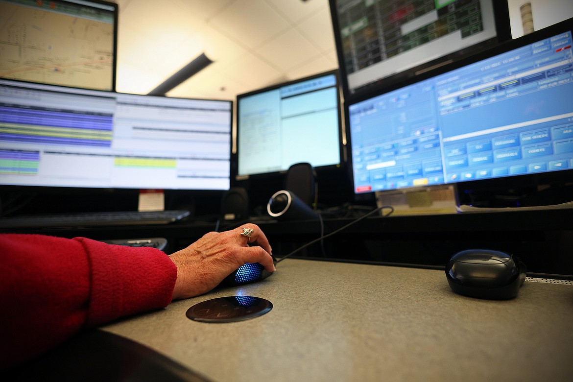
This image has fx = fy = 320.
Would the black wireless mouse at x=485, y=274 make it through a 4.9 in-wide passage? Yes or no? yes
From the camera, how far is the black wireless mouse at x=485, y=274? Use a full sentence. From the lens, the black wireless mouse at x=485, y=274 is about 14.5 in away.
